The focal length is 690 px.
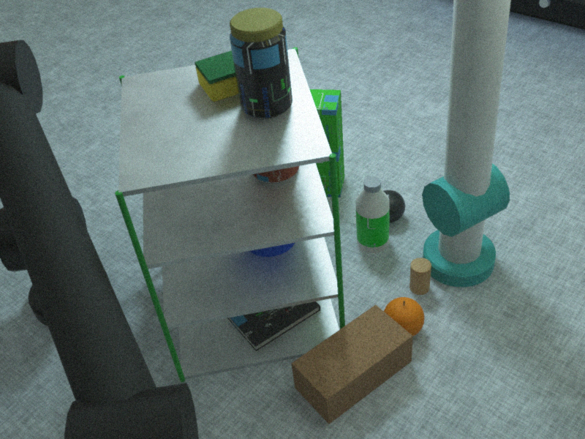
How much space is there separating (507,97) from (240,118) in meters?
0.892

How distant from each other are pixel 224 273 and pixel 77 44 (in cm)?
118.8

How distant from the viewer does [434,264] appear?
119.2 centimetres

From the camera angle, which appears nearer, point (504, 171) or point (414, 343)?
point (414, 343)

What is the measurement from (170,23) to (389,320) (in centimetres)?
130.0

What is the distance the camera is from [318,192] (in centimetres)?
100.1

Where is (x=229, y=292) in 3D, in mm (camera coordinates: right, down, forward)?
(-95, 111, 1049)

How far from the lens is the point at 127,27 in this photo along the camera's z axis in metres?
2.026

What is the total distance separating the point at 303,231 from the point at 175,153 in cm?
20.4

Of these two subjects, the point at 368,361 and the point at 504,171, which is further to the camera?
the point at 504,171

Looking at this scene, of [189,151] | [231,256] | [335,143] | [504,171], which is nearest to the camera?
[189,151]

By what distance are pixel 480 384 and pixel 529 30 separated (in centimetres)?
112.1

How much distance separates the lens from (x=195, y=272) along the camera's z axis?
1.085 meters

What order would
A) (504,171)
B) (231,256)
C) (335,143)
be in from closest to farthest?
(231,256) < (335,143) < (504,171)

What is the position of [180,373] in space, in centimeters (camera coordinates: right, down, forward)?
(-17.7, 24.3, 108.6)

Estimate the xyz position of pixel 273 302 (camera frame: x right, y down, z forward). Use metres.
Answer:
(-0.028, 0.124, 1.026)

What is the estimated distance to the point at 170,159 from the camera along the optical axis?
0.873m

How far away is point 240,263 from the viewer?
1.092 meters

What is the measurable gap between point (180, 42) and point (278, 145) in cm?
116.9

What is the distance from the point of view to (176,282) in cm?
107.4

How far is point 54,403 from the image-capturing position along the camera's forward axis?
109.3 centimetres

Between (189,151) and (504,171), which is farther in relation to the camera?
(504,171)

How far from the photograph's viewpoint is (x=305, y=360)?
103.1 cm
